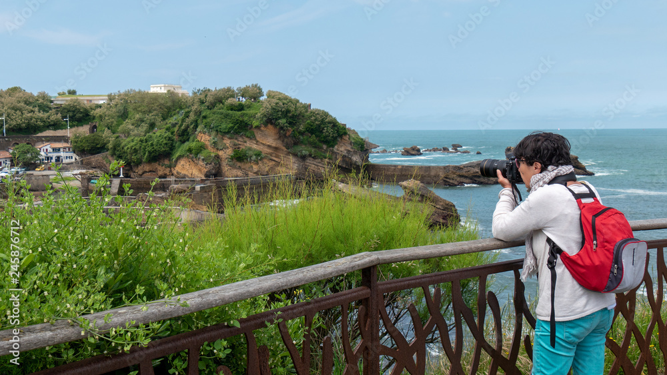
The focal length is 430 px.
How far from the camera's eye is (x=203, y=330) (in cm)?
134

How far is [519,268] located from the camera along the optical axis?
2109 mm

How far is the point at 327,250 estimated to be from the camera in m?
2.84

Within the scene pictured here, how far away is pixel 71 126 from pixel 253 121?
124 ft

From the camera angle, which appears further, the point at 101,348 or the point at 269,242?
the point at 269,242

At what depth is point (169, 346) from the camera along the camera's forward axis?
1.24 metres

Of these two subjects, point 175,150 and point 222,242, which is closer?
point 222,242

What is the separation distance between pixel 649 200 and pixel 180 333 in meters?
47.7

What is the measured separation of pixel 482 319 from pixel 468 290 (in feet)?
5.99

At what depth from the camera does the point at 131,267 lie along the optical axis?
131cm

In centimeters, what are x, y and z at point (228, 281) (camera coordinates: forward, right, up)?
(166, -40, -36)

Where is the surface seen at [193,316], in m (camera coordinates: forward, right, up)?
(1.39, -0.45, -0.41)

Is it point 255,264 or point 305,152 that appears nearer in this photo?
point 255,264

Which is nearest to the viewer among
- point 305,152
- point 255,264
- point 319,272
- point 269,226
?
point 319,272

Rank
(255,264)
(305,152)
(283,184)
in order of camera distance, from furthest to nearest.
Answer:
(305,152)
(283,184)
(255,264)

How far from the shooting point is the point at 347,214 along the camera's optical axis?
2.94 meters

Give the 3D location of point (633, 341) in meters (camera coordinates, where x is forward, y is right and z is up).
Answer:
(3.13, 2.16, -1.11)

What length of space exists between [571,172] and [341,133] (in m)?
49.6

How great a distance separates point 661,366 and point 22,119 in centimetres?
7312

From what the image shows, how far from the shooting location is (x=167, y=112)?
64.8m

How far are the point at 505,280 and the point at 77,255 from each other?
47.1ft

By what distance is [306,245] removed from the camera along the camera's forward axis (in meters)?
2.75

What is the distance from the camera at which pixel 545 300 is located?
1800 mm
